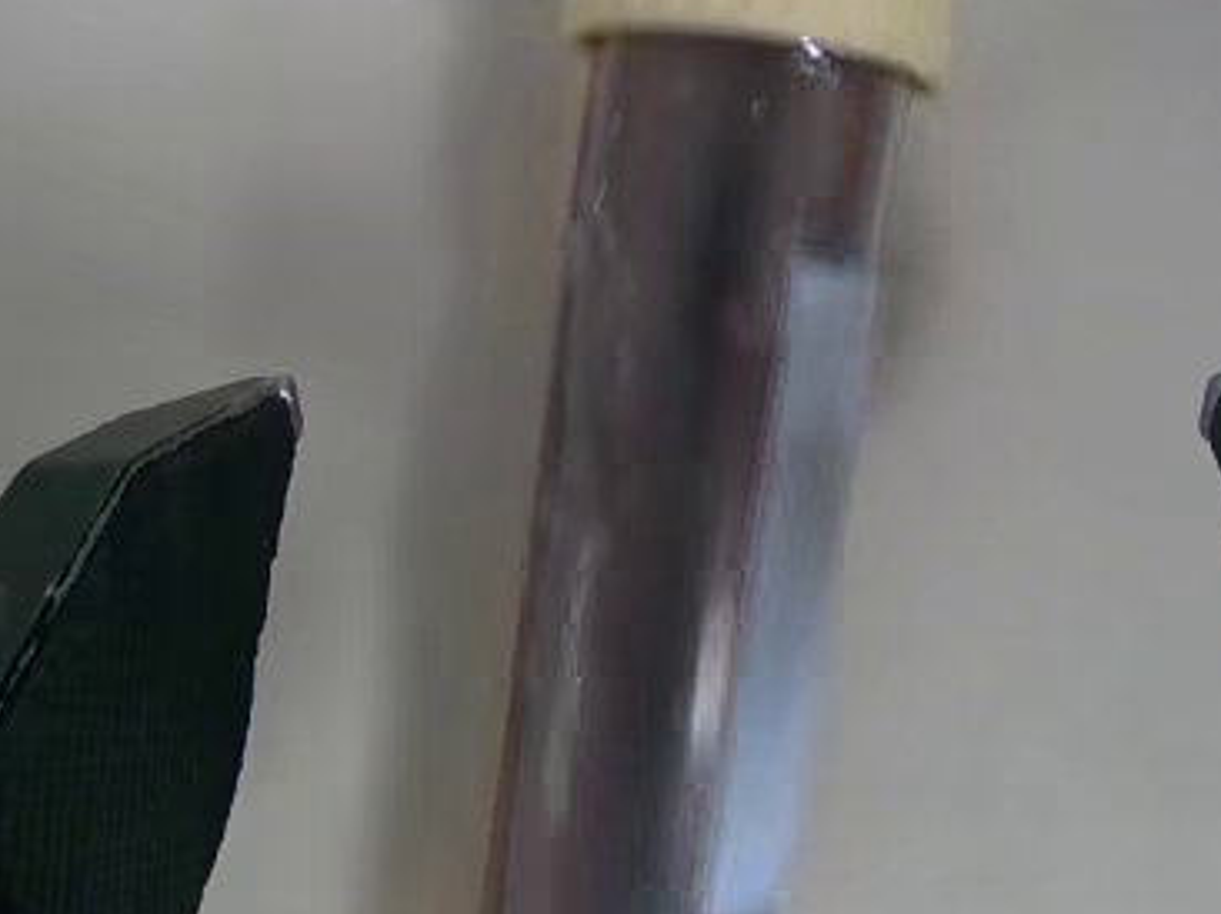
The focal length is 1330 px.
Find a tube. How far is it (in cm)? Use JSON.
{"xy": [715, 572], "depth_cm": 11.3}
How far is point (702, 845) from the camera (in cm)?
11.6
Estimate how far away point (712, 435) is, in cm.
11.3
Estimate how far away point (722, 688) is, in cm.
11.5
